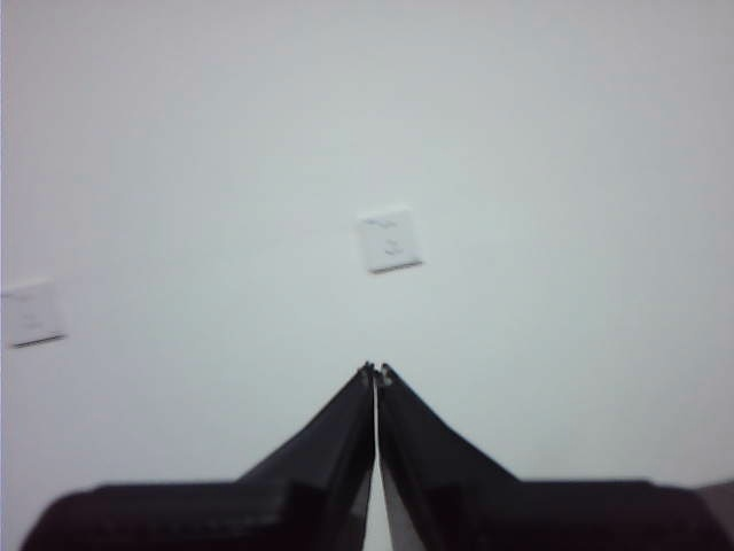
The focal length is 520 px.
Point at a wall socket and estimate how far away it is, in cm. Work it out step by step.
Pixel: (390, 240)
Edge pixels: (381, 210), (394, 269)
Size in the image = √((394 - 381)² + (269 - 210)²) = 60 px
Actual size ≈ 9.5 cm
Distance from the camera = focal length × actual size / size in the image = 520 × 9.5 / 60 = 82.3 cm
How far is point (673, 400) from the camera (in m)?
0.840
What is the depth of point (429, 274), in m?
0.821
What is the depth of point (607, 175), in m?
0.841
